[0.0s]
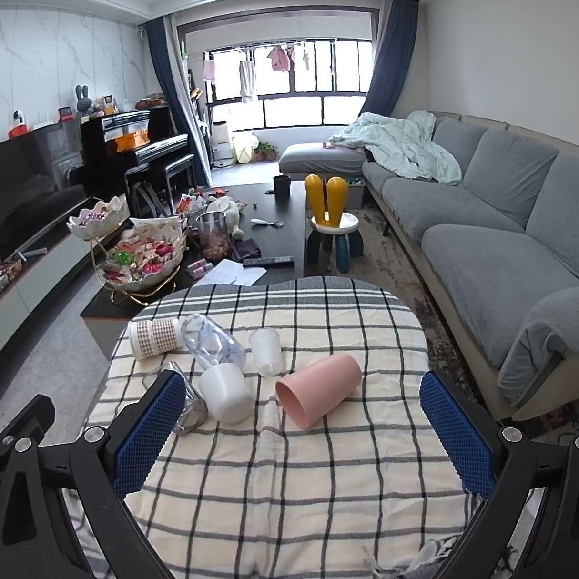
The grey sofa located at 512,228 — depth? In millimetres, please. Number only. 1133
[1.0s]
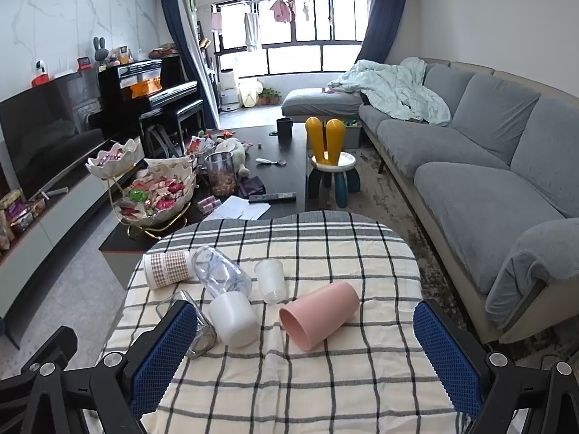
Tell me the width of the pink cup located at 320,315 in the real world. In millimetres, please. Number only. 67
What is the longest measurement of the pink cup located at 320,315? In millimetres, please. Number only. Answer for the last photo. 121
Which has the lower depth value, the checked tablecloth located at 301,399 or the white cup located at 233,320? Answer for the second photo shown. checked tablecloth
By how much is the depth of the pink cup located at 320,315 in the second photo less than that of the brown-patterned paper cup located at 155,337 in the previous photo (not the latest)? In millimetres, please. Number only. 97
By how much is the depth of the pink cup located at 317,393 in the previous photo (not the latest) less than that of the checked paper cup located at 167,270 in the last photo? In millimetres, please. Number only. 96
